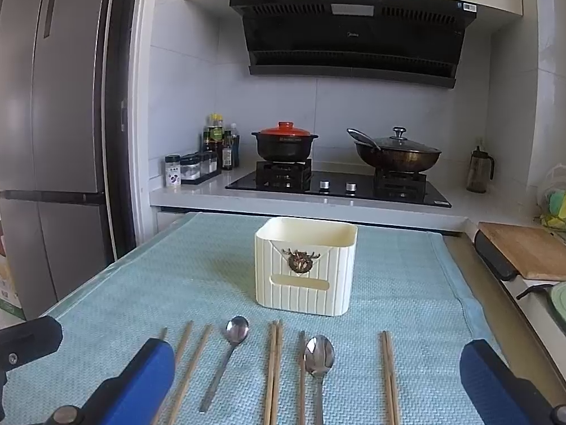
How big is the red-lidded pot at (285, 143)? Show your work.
Physical span ≈ 20.1 cm
Edges: (257, 141), (312, 141)
Span in the image = 312 − 257 = 55 px
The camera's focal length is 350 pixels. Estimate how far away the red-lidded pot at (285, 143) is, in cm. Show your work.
Depth = focal length × physical span ÷ span in the image = 350 × 20.1 ÷ 55 = 127.9 cm
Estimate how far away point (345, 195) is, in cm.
109.8
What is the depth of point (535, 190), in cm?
97.5
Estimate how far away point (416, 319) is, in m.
0.567
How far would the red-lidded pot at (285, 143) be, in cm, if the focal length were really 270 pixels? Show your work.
Depth = focal length × physical span ÷ span in the image = 270 × 20.1 ÷ 55 = 98.7 cm
